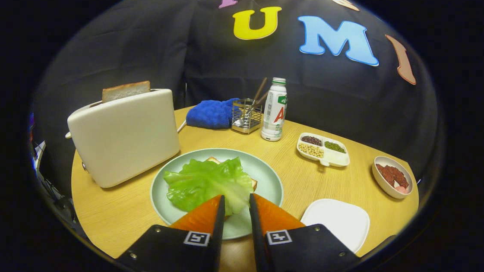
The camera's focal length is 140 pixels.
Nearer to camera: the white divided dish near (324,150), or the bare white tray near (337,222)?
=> The bare white tray is closer to the camera.
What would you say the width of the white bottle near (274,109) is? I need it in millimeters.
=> Something like 59 mm.
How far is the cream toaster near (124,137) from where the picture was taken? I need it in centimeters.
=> Looks like 18.5 cm.
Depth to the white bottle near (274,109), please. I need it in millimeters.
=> Somewhere near 364 mm.
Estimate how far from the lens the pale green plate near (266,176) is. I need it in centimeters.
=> It's 24.3 cm away.
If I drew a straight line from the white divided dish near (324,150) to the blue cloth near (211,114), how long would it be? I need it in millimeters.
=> ~382 mm
